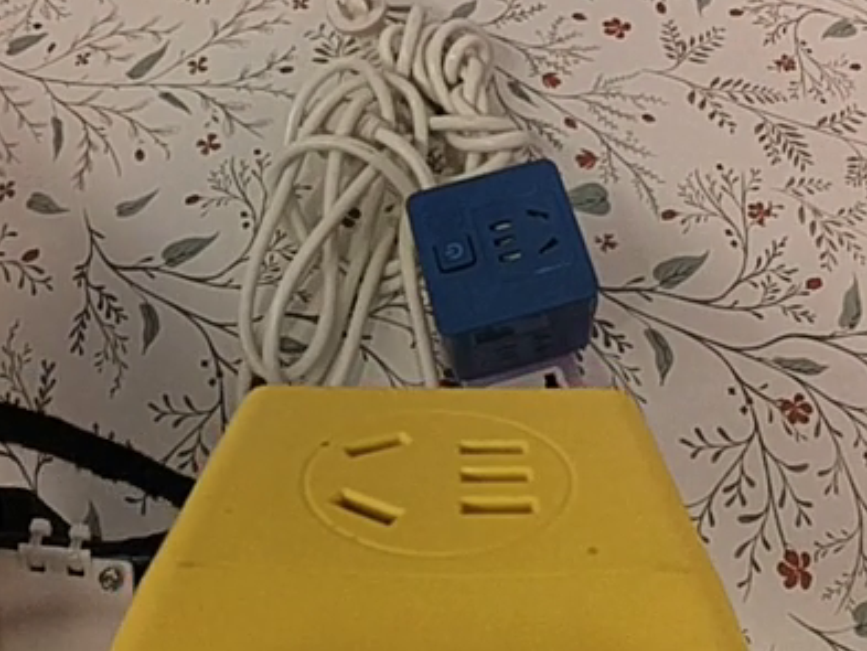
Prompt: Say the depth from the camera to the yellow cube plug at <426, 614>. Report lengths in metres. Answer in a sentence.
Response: From the lens, the yellow cube plug at <426, 614> is about 0.063 m away.

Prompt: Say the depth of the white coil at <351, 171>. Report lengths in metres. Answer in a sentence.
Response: From the lens, the white coil at <351, 171> is about 0.390 m away.

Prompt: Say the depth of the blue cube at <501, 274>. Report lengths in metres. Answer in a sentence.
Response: From the lens, the blue cube at <501, 274> is about 0.263 m away.

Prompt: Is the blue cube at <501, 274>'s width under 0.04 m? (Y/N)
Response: N

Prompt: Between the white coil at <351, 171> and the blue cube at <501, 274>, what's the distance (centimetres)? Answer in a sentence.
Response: The distance from the white coil at <351, 171> to the blue cube at <501, 274> is 15.2 cm.

